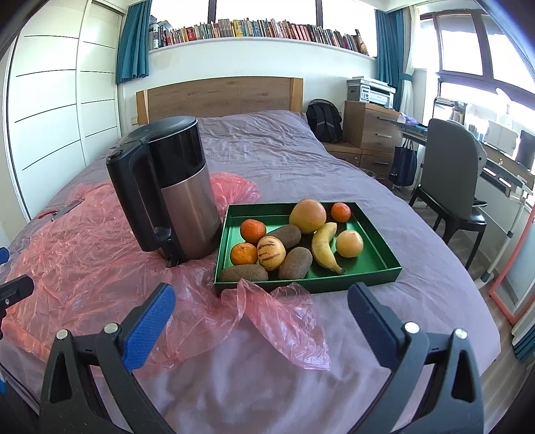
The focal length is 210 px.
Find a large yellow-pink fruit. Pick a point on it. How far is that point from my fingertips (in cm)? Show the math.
Where the fingertips would meet: at (263, 280), depth: about 12.9 cm
Large yellow-pink fruit: at (307, 215), depth: about 37.6 cm
Ahead = object depth - fingertip depth = 37.6 - 12.9 = 24.7 cm
Right of the fingertips: about 8.4 cm
Down from the fingertips: about -5.3 cm
Total distance = sqrt(ahead^2 + right^2 + down^2) = sqrt(24.7^2 + 8.4^2 + (-5.3)^2) = 26.6 cm
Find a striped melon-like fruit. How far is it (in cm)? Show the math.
Pixel: (270, 252)
Edges: (270, 236), (272, 270)
Size in pixels = sqrt((272 - 270)^2 + (270 - 236)^2) = 34 px
Real size: about 5.3 cm
Distance = focal length * real size / size in pixels = 210 * 5.3 / 34 = 32.7 cm
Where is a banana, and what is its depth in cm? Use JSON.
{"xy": [322, 245], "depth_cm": 33.9}
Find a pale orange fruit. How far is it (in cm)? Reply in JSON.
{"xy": [349, 244], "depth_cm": 33.6}
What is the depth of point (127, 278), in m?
0.288
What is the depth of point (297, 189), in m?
0.563
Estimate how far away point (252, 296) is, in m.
0.224
